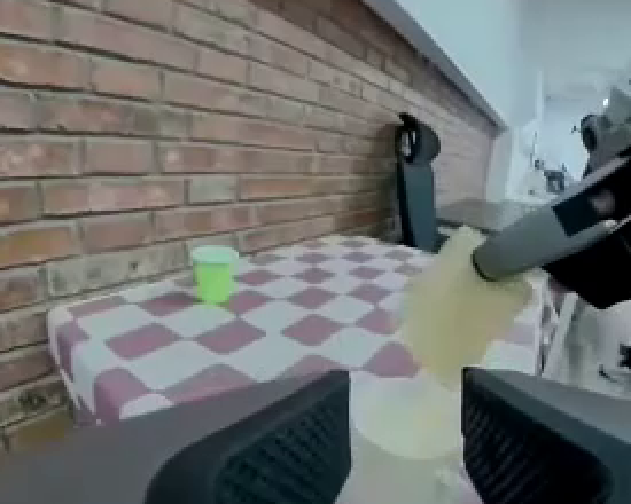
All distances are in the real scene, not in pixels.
Prompt: Distance from pixel <483, 441> to pixel <515, 184>?
Response: 3723 mm

Prompt: Distance of pixel <600, 37> from the lens?
Response: 2249 mm

Prompt: camera to pixel <483, 441> distance pls
Response: 81 mm

Prompt: whats closer to the camera pixel <248, 225> or pixel <515, 184>
Response: Pixel <248, 225>

Prompt: Find the distance between pixel <134, 390> and the camera.
Response: 372 mm

Prompt: Am I right that pixel <483, 315> is closer to the camera than pixel <329, 131>, or not?
Response: Yes

Prompt: I need the actual distance from pixel <483, 315> to pixel <248, 225>, not the on-screen one.
Response: 662 mm

Prompt: dist pixel <600, 37> to pixel <134, 390>?
Response: 4114 mm

